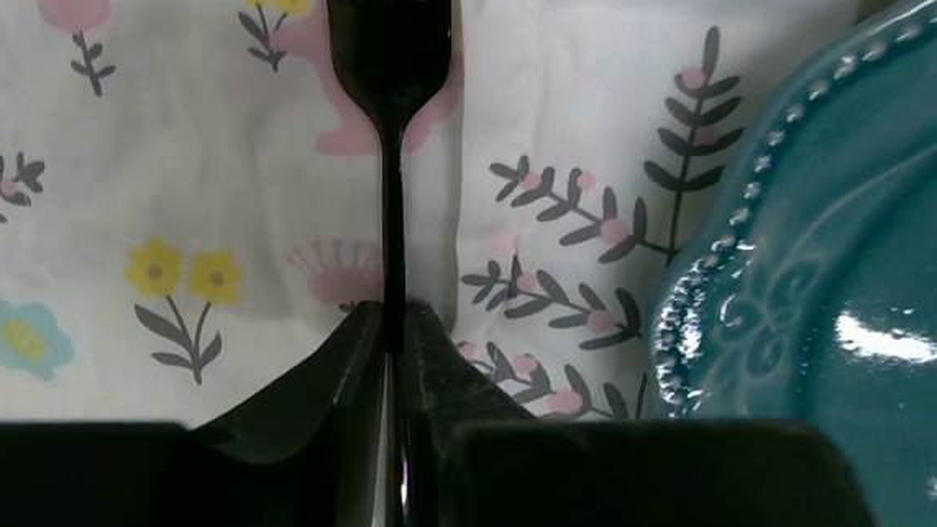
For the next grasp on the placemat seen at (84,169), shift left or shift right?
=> left
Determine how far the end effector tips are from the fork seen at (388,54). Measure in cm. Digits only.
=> 5.9
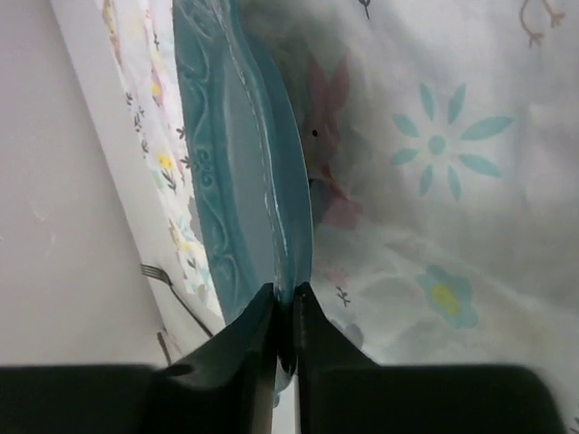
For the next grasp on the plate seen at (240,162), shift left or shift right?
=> left
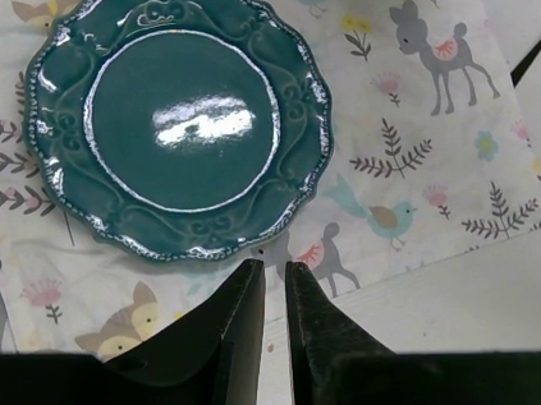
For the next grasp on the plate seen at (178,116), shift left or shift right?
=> left
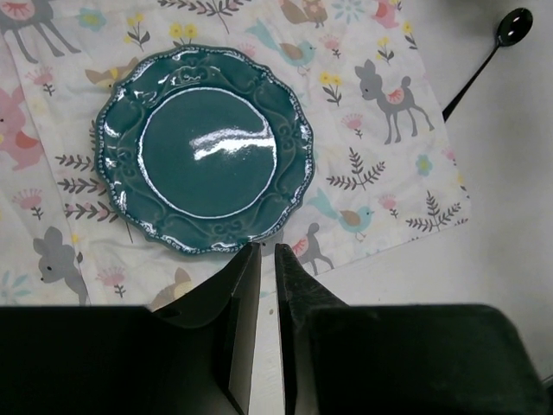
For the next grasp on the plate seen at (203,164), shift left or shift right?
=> left
